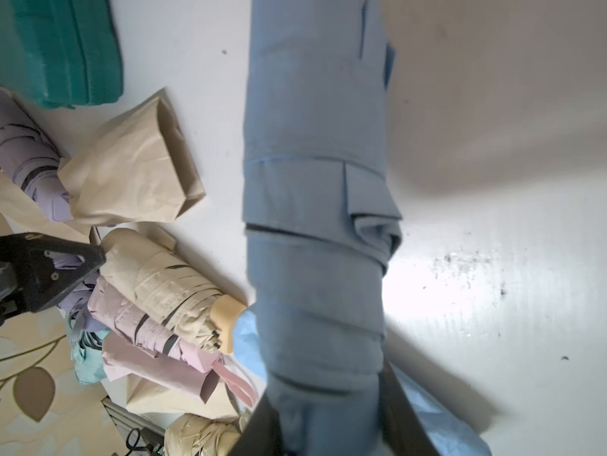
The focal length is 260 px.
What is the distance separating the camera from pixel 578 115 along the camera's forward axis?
87mm

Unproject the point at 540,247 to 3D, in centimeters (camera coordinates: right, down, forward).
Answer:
(11.2, 0.9, 10.7)

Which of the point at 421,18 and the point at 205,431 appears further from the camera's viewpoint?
the point at 205,431

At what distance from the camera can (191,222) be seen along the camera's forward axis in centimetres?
24.0

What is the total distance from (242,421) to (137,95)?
240mm

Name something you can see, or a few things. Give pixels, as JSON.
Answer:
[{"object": "blue umbrella", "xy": [315, 237]}]

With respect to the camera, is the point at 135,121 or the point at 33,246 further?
the point at 33,246

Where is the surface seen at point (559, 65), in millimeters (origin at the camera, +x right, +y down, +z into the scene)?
(98, -58, 85)

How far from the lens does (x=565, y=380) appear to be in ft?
0.40

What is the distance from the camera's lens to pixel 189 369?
0.30m

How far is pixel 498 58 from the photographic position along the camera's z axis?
0.309ft

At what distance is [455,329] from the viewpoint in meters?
0.14

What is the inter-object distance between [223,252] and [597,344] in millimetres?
246

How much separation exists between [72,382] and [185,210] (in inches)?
30.40

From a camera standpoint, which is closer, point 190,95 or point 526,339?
point 526,339

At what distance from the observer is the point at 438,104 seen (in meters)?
0.11

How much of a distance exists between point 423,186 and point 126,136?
0.23m

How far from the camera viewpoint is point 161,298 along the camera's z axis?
24.3 cm
